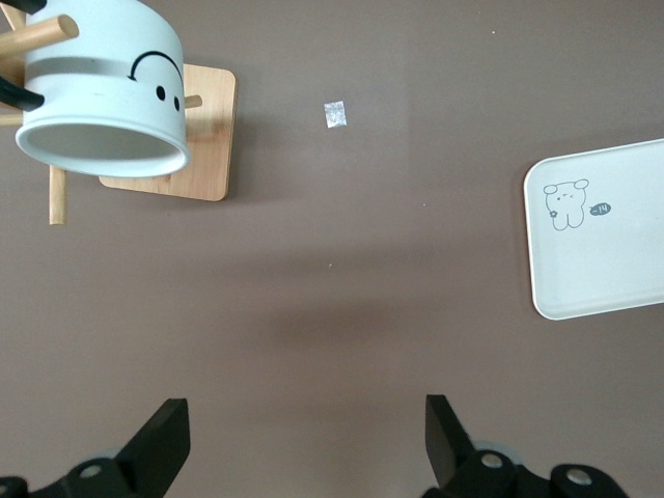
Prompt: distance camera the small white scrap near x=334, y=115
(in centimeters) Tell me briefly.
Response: The small white scrap near x=334, y=115 has a depth from the camera of 50.2 cm.

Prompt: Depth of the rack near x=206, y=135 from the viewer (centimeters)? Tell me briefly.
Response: The rack near x=206, y=135 lies at roughly 49.6 cm from the camera.

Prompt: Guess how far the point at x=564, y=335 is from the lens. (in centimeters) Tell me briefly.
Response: The distance between the lens and the point at x=564, y=335 is 56.1 cm.

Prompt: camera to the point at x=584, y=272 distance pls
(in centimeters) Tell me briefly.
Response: The point at x=584, y=272 sits 54.3 cm from the camera.

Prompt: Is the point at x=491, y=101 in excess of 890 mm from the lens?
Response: Nope

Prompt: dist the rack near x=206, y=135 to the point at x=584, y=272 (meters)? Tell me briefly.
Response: Straight-line distance, the rack near x=206, y=135 to the point at x=584, y=272: 0.529 m.

